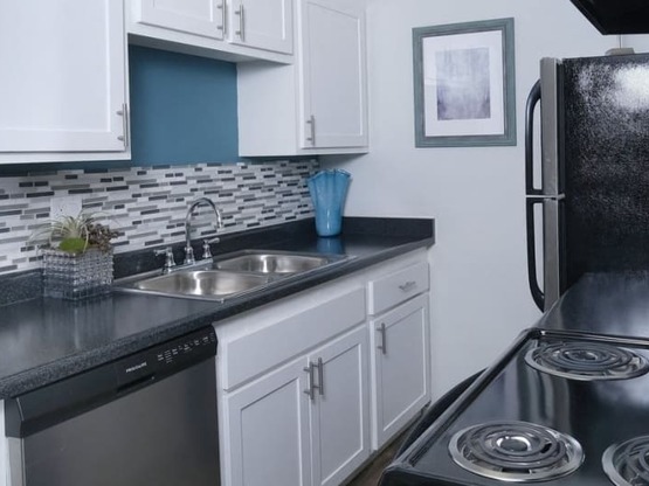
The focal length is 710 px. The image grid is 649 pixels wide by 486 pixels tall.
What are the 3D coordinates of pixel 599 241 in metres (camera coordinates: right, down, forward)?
(0.84, -0.01, 2.18)

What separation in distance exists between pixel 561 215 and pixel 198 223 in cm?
137

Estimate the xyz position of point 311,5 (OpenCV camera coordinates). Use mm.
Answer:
(-53, -974, 2924)

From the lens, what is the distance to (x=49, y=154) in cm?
178

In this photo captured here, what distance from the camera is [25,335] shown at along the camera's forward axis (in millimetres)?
1662

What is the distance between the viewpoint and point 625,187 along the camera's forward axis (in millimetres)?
2151

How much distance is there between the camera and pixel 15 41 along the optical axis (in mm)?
1688

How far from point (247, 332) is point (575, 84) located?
126 centimetres

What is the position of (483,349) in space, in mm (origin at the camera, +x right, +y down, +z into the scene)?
(738, 497, 3317)

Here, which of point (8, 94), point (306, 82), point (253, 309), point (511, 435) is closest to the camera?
point (511, 435)

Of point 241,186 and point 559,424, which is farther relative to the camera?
point 241,186

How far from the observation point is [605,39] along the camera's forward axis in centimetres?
296

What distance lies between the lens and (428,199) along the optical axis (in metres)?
3.37

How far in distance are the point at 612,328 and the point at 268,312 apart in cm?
101

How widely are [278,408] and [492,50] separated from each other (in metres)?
1.87

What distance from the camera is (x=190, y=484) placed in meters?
1.80

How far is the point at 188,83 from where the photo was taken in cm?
274

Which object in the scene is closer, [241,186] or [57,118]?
[57,118]

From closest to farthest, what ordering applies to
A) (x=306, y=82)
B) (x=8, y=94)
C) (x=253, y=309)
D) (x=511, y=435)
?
(x=511, y=435), (x=8, y=94), (x=253, y=309), (x=306, y=82)

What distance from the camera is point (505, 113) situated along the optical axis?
314 cm

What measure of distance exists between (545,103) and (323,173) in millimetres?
1402

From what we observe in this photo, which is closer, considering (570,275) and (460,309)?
(570,275)

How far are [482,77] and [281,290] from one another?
1577 mm
